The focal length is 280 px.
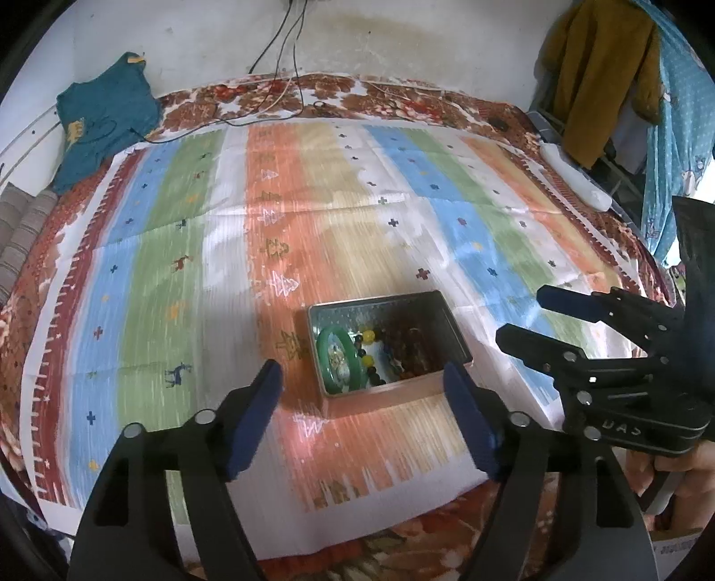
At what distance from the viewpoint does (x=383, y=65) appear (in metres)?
0.81

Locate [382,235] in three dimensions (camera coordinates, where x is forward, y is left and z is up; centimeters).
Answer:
(41.5, -3.0, 9.1)

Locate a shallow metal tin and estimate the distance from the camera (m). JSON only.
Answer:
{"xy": [447, 313], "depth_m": 0.270}

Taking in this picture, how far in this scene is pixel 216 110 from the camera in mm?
623

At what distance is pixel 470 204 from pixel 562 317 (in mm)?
290

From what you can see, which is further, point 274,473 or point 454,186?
point 454,186

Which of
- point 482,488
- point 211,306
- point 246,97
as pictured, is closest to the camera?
point 482,488

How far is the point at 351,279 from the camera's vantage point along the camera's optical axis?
14.11 inches

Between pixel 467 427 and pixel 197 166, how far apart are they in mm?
620

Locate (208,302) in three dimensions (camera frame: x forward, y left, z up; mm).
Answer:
(292, 184, -9)

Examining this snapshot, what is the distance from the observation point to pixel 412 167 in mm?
564

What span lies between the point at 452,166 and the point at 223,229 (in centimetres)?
55.5

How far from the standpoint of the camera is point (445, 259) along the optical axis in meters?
0.41

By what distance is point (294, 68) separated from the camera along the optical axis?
2.452ft

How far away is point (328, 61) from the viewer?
29.61 inches

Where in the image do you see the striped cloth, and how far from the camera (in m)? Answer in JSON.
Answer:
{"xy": [179, 268], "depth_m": 0.312}

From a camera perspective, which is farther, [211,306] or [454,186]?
[454,186]

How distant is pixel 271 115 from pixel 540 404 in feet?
2.91

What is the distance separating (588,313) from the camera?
0.476 ft

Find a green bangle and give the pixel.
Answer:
(338, 362)
